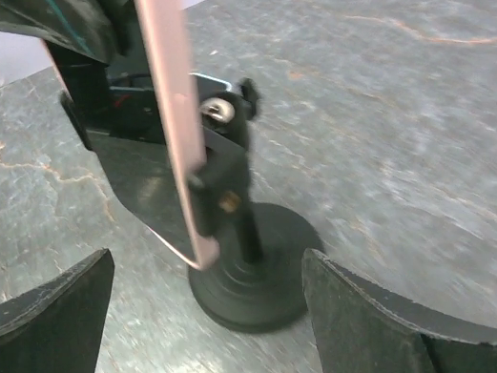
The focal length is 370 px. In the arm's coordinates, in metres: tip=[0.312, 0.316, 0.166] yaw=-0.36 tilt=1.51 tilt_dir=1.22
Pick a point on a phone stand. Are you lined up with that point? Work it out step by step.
Phone stand: pixel (249, 291)
Spot straight below the gripper: (248, 363)
Error right in the picture ≈ 0.006 m
Error up in the picture ≈ 0.047 m
Picture right, in the arm's axes = (cos(yaw), sin(yaw)) = (cos(-0.36), sin(-0.36)) = (0.936, -0.352)
Picture up, in the arm's axes = (-sin(yaw), cos(yaw)) = (0.352, 0.936)
Move = error right * picture right + error up * picture up = 0.006 * (0.936, -0.352) + 0.047 * (0.352, 0.936) = (0.022, 0.042) m
New position = tip + move = (0.312, 0.316) + (0.022, 0.042) = (0.334, 0.358) m
Length of the move = sqrt(0.022^2 + 0.042^2) = 0.047 m
Lined up (within 0.02 m)? 0.047 >= 0.02, so no
